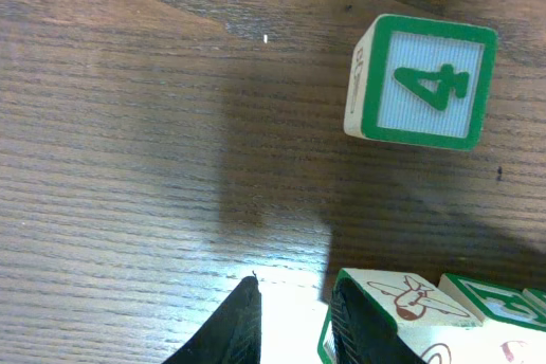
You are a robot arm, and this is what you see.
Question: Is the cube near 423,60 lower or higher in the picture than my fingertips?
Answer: In the picture, the cube near 423,60 appears higher than the fingertips.

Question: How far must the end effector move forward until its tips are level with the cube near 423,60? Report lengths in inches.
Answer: Looks like 0.6 in.

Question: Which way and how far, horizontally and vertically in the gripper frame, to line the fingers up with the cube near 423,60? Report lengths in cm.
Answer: Go 3.1 cm right and 6.1 cm up.

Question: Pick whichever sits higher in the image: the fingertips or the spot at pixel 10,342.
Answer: The fingertips are higher in the image.

